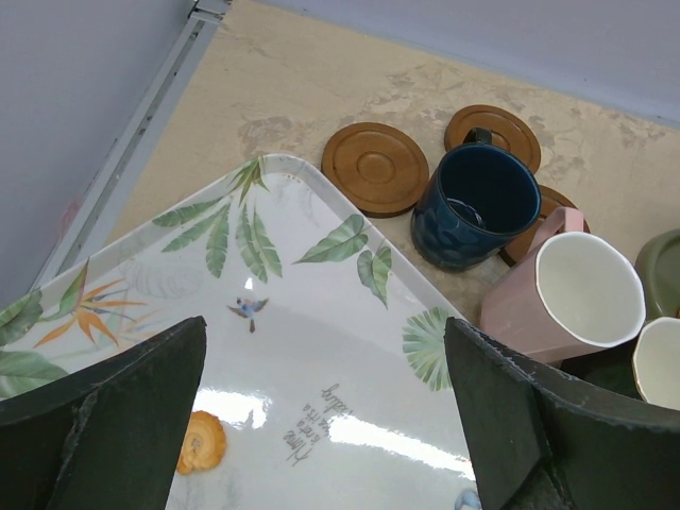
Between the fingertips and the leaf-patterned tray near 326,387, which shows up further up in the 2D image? the fingertips
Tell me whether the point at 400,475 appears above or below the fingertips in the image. below
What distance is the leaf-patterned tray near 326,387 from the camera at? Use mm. 322 millimetres
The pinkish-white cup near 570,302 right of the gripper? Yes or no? yes
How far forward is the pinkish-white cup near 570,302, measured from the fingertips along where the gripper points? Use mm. 102 millimetres
